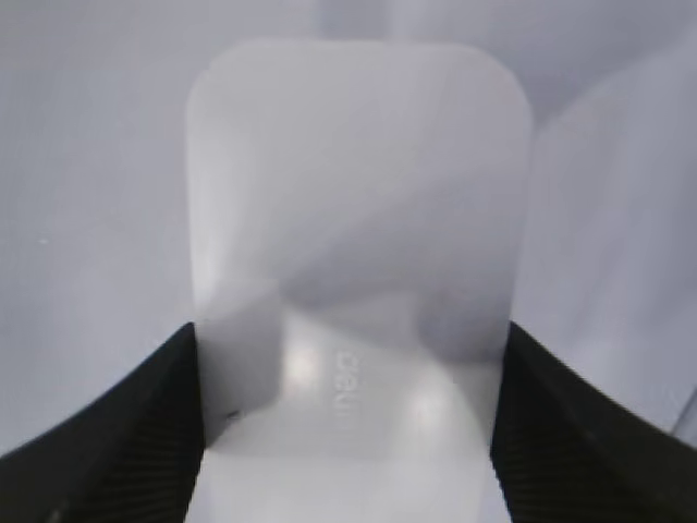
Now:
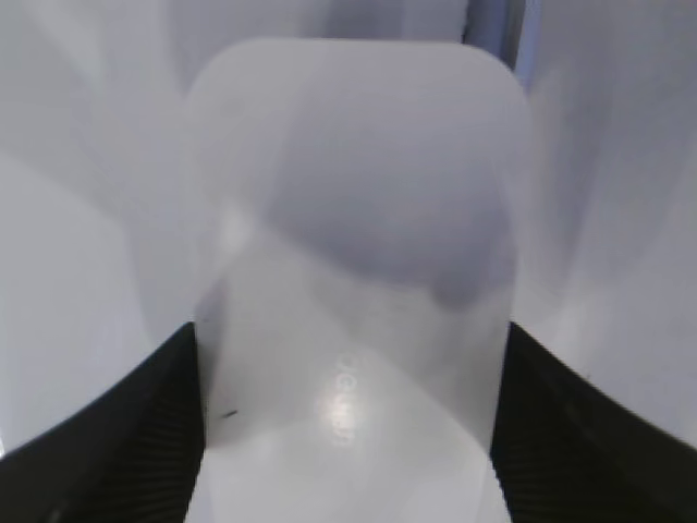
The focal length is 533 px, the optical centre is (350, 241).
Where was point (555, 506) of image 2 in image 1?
on the gripper
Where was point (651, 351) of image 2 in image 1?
out of view
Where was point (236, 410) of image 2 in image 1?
moved
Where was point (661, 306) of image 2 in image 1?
out of view
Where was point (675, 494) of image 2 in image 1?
on the gripper
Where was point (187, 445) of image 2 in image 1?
on the gripper
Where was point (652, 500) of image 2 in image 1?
on the gripper
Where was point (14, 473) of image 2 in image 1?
on the gripper
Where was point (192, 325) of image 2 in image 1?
on the gripper
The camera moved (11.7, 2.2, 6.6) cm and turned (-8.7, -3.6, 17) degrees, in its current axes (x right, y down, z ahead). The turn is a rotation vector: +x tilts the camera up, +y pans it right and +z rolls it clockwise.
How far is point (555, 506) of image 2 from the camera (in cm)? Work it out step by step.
In image 1: it moves with the camera, so can't triangulate
Estimated depth ≈ 8.3 cm
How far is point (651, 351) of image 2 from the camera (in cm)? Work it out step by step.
In image 1: out of view, so can't triangulate
Estimated depth ≈ 20.6 cm
